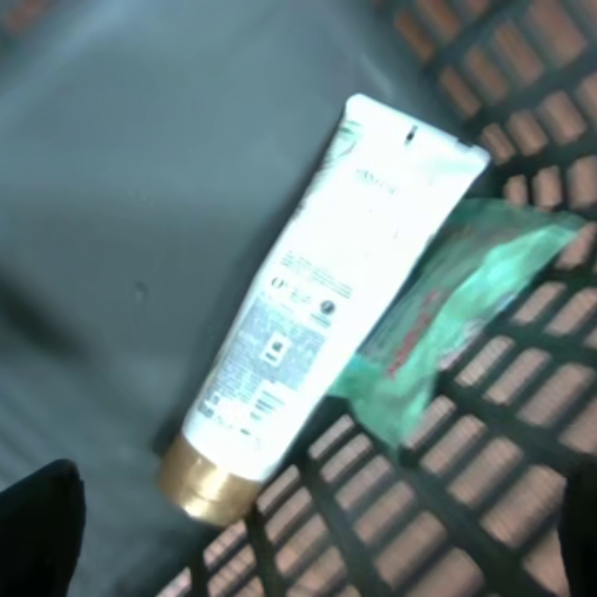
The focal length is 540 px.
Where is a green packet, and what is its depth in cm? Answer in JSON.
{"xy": [498, 241], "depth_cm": 23.9}
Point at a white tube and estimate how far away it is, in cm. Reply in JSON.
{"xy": [398, 173], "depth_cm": 25.7}
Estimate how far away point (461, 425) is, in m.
0.214
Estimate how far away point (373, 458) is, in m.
0.237
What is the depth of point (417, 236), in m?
0.256
